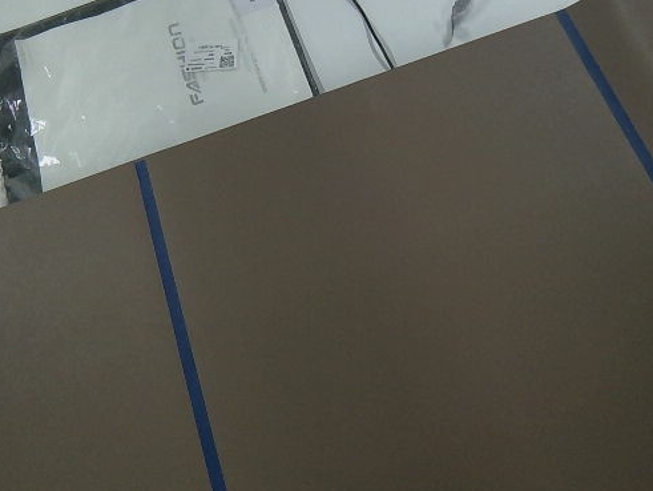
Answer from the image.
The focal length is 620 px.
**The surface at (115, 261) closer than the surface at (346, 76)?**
Yes

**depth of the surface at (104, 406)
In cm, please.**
49.6 centimeters

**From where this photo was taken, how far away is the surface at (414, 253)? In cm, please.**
49.4 centimeters

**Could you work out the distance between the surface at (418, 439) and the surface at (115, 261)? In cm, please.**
28.6 centimeters

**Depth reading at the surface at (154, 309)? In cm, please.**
51.4 centimeters

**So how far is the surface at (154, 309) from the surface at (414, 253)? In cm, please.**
21.5 centimeters

